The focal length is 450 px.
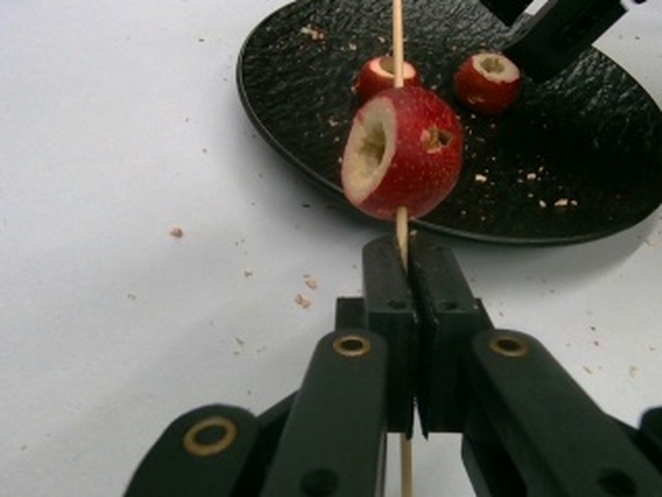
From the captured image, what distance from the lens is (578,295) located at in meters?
0.166

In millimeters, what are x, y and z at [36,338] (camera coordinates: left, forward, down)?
(89, 140, 27)

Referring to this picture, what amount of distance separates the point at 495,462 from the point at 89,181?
0.581 feet

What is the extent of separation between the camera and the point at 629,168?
0.192 m

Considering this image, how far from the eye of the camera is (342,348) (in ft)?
0.234

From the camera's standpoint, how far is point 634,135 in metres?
0.208

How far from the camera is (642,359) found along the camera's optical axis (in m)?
0.151

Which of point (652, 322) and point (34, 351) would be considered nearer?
point (34, 351)

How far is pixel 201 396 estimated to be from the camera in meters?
0.133

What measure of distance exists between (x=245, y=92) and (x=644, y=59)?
289 mm

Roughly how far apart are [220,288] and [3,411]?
67 millimetres

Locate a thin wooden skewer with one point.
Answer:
[402,232]

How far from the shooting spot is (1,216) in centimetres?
16.8

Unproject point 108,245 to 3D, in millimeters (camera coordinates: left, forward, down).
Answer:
(79, 164, -1)

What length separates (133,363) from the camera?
0.137 metres

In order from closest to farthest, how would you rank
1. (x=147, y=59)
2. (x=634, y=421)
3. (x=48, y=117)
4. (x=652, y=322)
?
(x=634, y=421) → (x=652, y=322) → (x=48, y=117) → (x=147, y=59)

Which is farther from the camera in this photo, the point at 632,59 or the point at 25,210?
the point at 632,59

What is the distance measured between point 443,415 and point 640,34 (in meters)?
0.385
